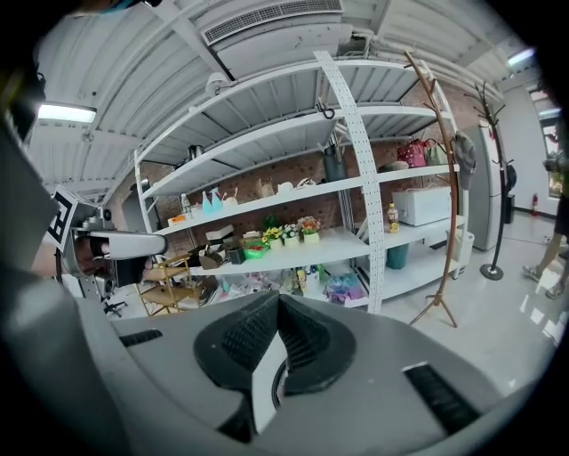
The estimated depth of pixel (x=291, y=289) from the camera is 118 cm.
Looking at pixel (x=281, y=197) and pixel (x=209, y=271), the camera sits closer to pixel (x=281, y=197).
Comparing pixel (x=310, y=119) with pixel (x=265, y=282), the nearer to the camera is pixel (x=310, y=119).
Along the camera's viewing axis, pixel (x=302, y=241) is 117 cm out.
Measured from the camera, pixel (x=195, y=283) is 129 cm away.
Pixel (x=281, y=197) lies at a distance from pixel (x=209, y=271) of about 83 cm.
